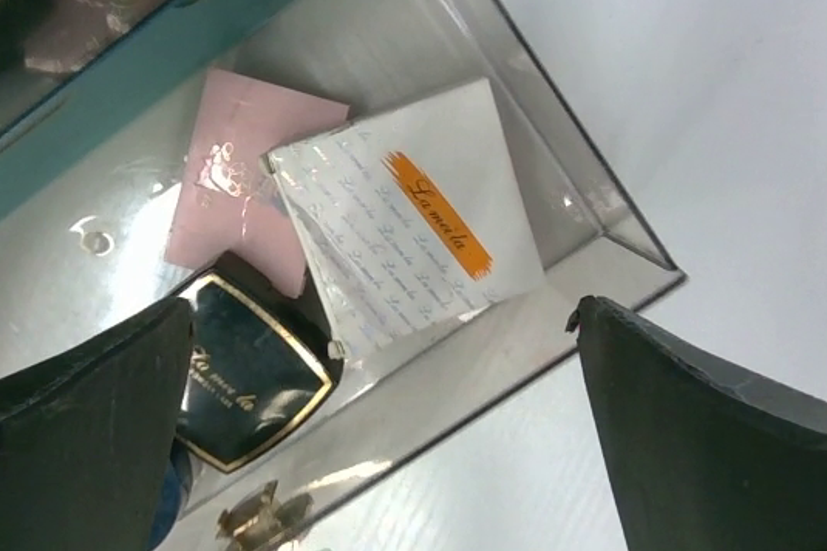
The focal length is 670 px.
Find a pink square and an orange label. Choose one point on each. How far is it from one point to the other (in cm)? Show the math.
Pink square: at (238, 178), depth ≈ 23.8 cm
Orange label: at (441, 219), depth ≈ 23.0 cm
Difference in the image plane ≈ 7.3 cm
Depth difference = 23.8 − 23.0 = 0.8 cm
Straight-line distance = √(difference in the image plane² + depth difference²) = √(7.3² + 0.8²) = 7.3 cm
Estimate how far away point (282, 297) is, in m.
0.240
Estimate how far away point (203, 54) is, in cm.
24.7
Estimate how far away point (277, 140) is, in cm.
23.7
